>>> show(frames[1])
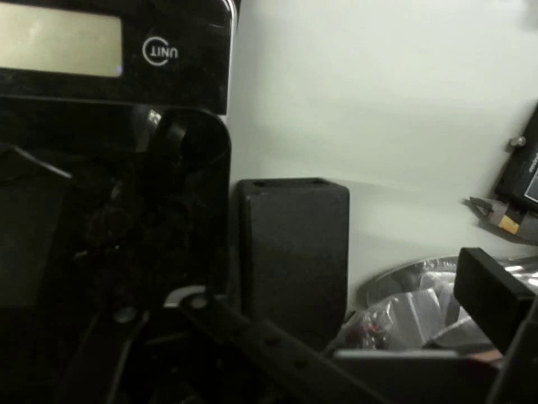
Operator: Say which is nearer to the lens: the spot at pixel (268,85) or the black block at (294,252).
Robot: The black block at (294,252).
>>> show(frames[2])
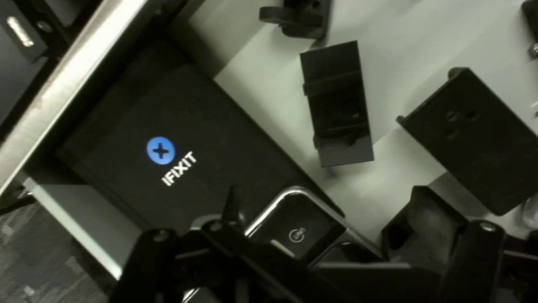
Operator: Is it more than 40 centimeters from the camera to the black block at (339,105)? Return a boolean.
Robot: False
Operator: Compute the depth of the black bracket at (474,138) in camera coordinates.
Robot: 17.2 centimeters.
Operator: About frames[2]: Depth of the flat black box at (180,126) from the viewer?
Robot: 21.8 centimeters.
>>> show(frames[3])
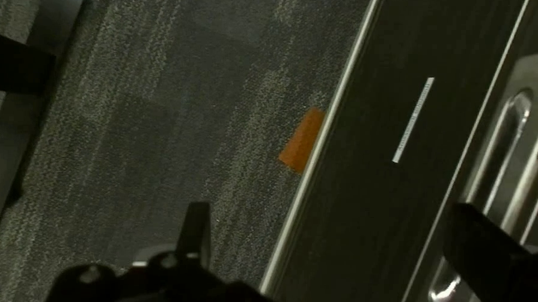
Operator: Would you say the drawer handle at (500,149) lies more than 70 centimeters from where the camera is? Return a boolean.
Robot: False
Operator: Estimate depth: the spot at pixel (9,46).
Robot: 64.5 centimeters.
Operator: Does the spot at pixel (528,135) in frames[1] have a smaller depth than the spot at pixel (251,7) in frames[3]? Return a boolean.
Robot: True
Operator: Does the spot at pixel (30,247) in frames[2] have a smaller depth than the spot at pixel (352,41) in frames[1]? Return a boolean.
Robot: False
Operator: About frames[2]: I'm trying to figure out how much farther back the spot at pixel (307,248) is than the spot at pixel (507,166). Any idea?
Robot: 5.1 centimeters.
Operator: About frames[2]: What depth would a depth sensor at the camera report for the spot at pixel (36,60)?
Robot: 19.1 centimeters.
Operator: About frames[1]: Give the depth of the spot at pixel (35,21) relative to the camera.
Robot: 14.9 centimeters.
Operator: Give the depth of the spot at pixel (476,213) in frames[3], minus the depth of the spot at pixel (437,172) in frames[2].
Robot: -7.5 centimeters.
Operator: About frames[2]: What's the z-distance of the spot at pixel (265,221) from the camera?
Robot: 22.0 centimeters.
